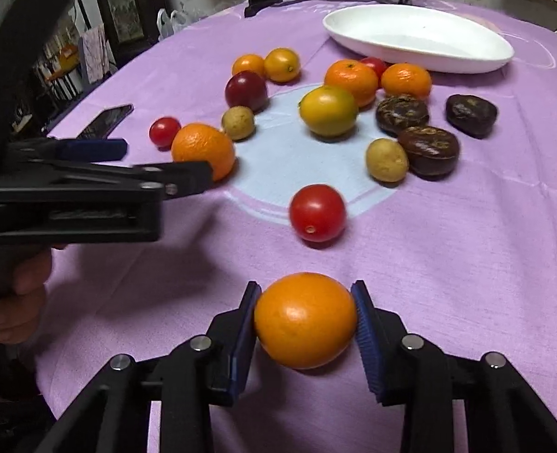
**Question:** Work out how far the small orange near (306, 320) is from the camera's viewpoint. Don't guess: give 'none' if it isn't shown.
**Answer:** Around 8.6 centimetres.

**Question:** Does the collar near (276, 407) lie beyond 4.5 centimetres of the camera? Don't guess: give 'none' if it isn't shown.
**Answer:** none

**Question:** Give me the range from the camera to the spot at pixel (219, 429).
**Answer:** Around 10.0 centimetres.

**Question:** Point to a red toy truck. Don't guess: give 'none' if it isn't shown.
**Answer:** none

